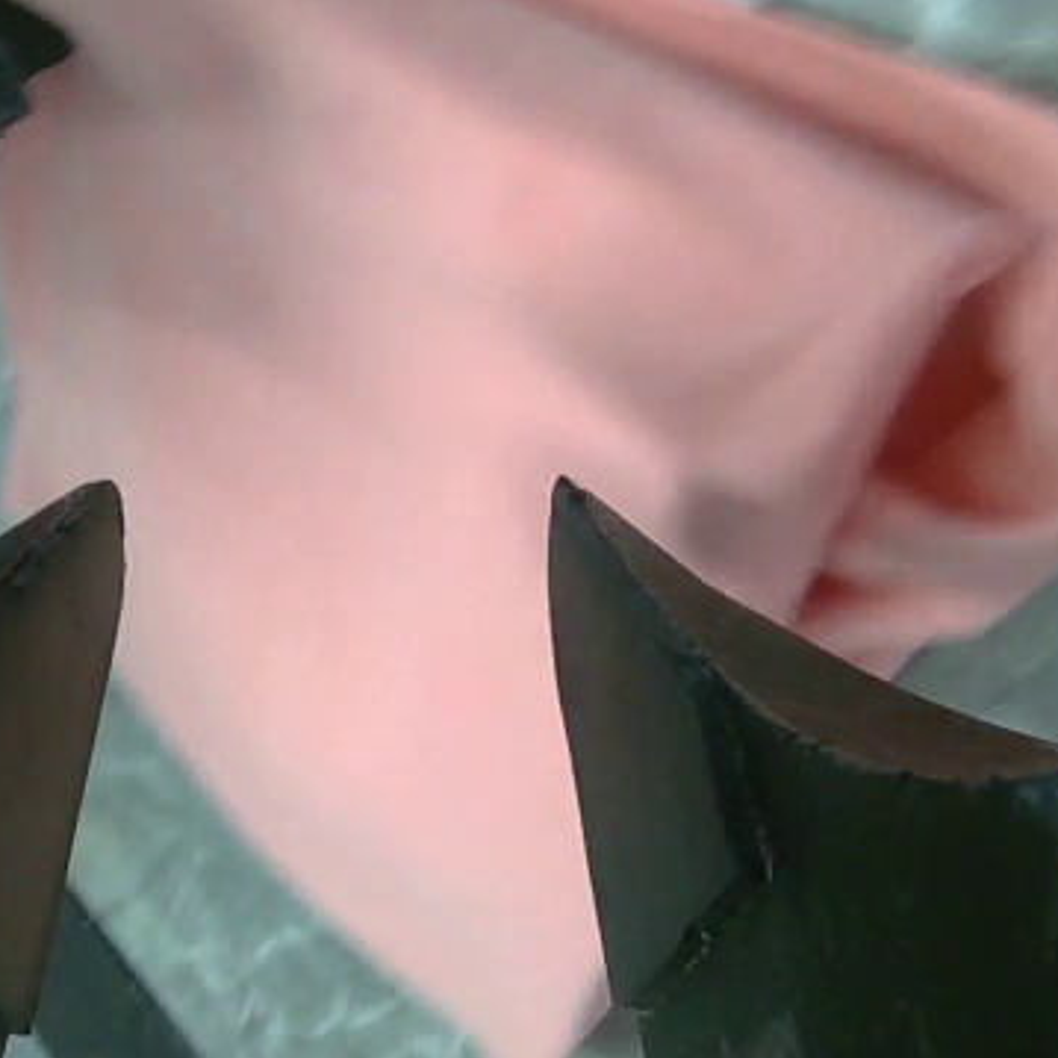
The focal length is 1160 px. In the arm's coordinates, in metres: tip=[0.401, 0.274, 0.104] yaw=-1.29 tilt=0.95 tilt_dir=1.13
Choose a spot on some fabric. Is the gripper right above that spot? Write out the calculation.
Fabric: pixel (402, 210)
Spot straight below the gripper: (565, 422)
Gap right in the image ≈ -0.037 m
Gap up in the image ≈ 0.028 m
Image right, in the arm's axes = (cos(yaw), sin(yaw)) = (cos(-1.29), sin(-1.29)) = (0.277, -0.961)
Image up, in the arm's axes = (-sin(yaw), cos(yaw)) = (0.961, 0.277)
Move = gap right × image right + gap up × image up = -0.037 × (0.277, -0.961) + 0.028 × (0.961, 0.277) = (0.017, 0.043) m
New position = tip + move = (0.401, 0.274) + (0.017, 0.043) = (0.418, 0.317) m
Length of the move = √(0.017² + 0.043²) = 0.046 m
Lined up (within 0.02 m)? 0.046 ≥ 0.02, so no
